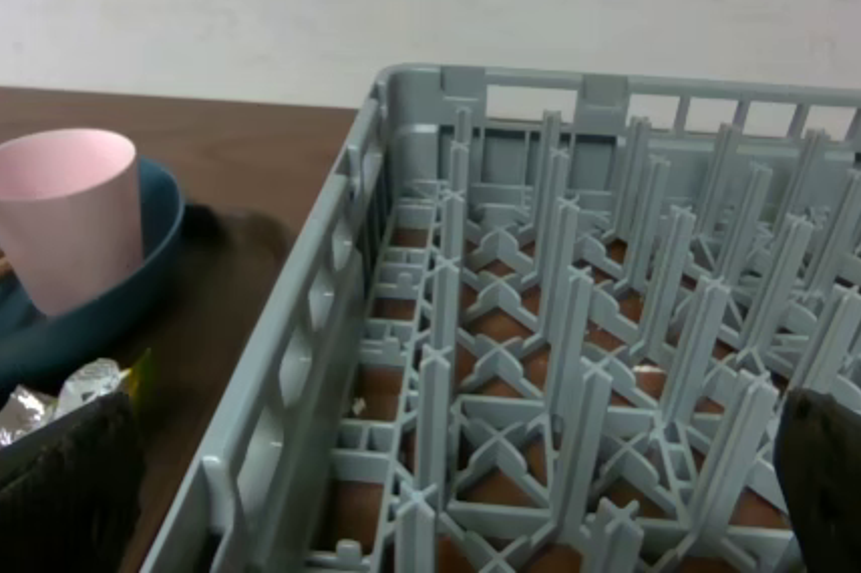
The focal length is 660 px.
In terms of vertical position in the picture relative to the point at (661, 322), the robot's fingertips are further down.
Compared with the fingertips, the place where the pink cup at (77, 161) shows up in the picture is higher.
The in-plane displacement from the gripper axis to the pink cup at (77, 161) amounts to 196 millimetres to the left and 49 millimetres down.
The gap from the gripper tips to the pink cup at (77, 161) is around 321 millimetres.
